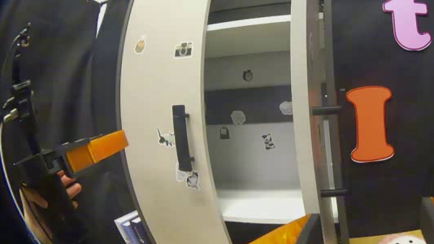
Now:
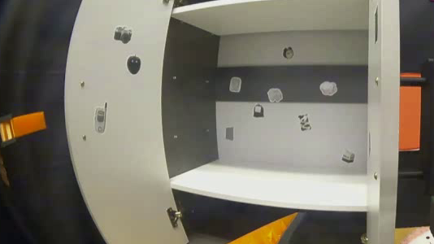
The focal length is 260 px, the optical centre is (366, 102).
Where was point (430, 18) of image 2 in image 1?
[386, 30]
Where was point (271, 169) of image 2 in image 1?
[241, 187]
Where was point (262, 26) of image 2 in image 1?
[219, 51]
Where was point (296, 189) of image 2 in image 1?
[263, 205]
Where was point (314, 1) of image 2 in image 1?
[261, 27]
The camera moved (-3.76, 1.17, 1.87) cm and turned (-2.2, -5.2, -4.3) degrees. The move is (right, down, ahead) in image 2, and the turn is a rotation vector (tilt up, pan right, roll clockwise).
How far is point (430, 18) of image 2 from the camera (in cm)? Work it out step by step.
In image 1: (386, 30)
Lens distortion: too large to triangulate
Estimated depth ≈ 64.0 cm
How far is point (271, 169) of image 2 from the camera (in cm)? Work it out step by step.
In image 1: (241, 187)
Lens distortion: too large to triangulate
Estimated depth ≈ 45.5 cm
